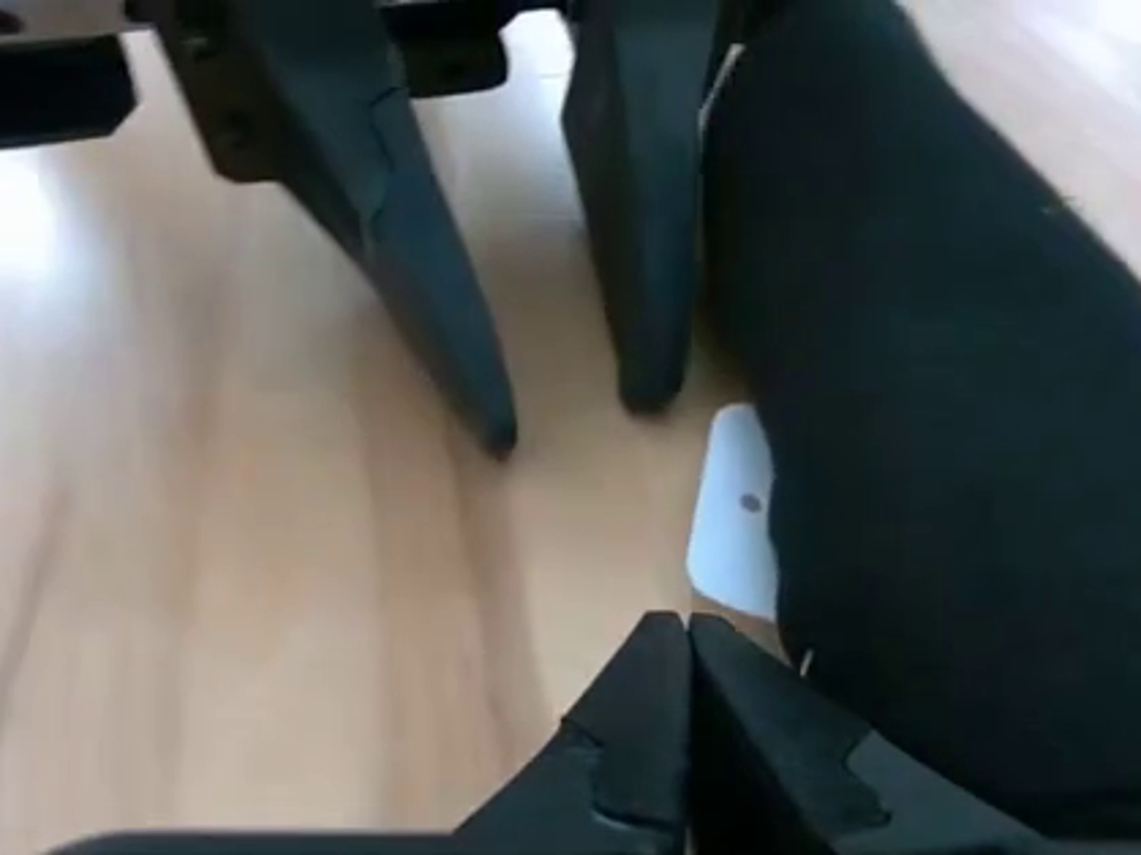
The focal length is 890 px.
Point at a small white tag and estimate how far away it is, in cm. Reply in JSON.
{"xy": [733, 575], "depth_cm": 12.1}
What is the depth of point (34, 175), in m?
0.18
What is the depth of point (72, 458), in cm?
13.3
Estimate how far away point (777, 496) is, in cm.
12.6
